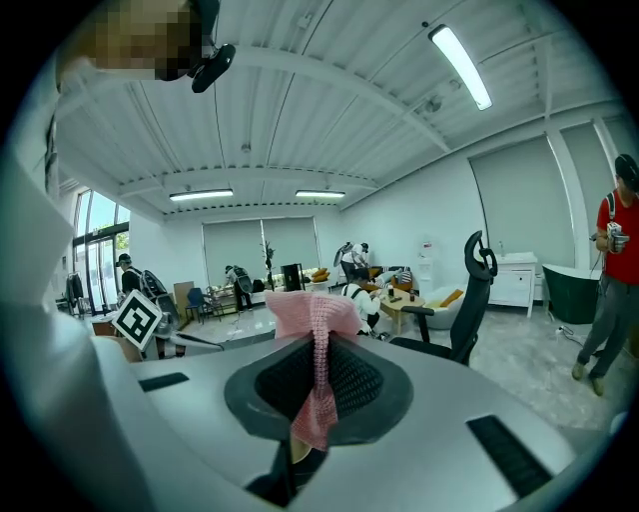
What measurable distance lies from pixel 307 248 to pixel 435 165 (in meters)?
3.942

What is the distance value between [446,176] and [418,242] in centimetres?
141.5

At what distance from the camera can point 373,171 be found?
9.919 feet

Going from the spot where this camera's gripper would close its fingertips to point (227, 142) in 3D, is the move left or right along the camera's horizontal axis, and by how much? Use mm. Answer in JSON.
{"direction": "left", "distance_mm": 1284}

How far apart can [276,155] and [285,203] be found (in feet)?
7.262

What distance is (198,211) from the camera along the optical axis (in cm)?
329.2

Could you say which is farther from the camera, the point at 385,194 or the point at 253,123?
the point at 385,194

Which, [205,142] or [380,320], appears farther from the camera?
[380,320]

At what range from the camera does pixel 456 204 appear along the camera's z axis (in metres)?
2.133

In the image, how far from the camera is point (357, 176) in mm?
3212

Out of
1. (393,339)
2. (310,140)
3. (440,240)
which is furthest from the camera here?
(440,240)

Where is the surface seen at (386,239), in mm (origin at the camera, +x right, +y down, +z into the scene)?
(1635, -427, 3670)

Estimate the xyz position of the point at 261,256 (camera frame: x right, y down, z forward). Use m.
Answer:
(-1.748, 0.009, 4.092)

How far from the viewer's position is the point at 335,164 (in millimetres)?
2646

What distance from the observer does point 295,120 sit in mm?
1476

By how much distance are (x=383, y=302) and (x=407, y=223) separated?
2.137 metres

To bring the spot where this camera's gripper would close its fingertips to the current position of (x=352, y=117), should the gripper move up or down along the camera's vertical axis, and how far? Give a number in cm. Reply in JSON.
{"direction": "up", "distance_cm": 183.8}

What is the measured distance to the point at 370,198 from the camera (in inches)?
156.85

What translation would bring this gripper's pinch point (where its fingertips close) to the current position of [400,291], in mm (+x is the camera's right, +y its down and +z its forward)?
(1188, 481, 2000)

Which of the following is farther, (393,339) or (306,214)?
(306,214)

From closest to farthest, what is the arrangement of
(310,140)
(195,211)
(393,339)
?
(393,339) < (310,140) < (195,211)

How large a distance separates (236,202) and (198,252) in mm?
1662

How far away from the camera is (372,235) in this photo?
160.39 inches

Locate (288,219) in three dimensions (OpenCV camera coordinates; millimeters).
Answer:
(-1062, -1120, 4468)

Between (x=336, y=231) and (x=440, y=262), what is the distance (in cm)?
330.0

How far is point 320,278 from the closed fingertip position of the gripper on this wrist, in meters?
4.248

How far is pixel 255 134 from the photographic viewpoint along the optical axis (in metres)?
1.558
